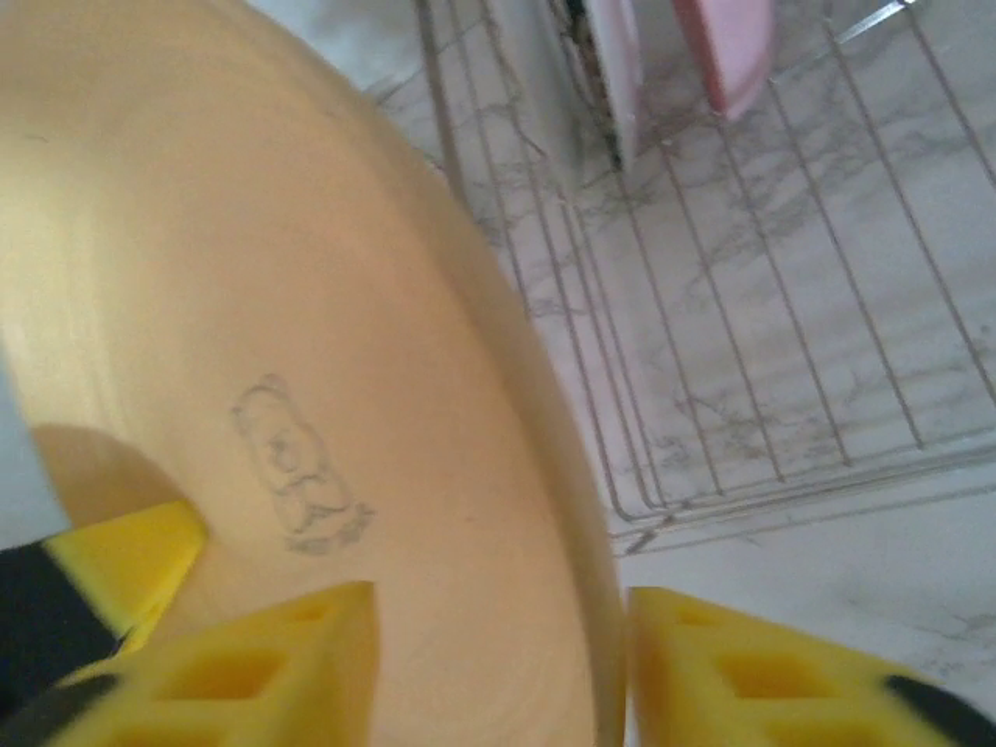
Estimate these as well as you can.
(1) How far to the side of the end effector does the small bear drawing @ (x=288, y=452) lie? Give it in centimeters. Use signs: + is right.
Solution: -5.2
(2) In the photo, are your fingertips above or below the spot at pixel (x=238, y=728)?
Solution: above
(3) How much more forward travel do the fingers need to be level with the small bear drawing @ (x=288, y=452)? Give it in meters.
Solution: 0.057
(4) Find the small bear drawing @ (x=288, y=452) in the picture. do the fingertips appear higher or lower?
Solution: lower
